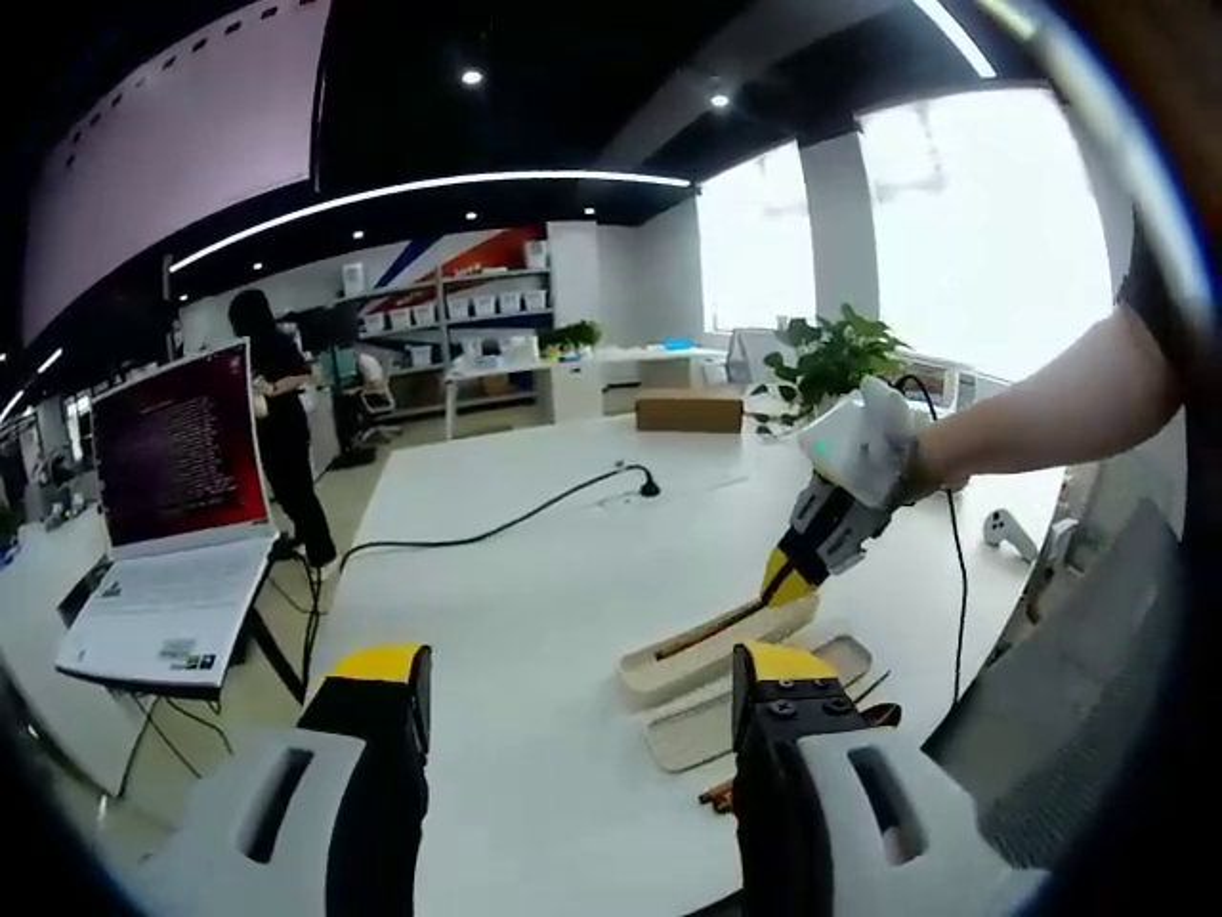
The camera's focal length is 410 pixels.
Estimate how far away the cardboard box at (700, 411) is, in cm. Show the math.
Physical span ≈ 29.4 cm
Endpoints: (636, 411), (741, 411)
Span in pixels = 741 − 636 = 105 px
Distance from the camera = focal length × physical span ÷ span in pixels = 410 × 29.4 ÷ 105 = 114.8 cm
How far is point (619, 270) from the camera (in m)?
6.006
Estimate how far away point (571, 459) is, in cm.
95.6
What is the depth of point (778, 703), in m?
0.073
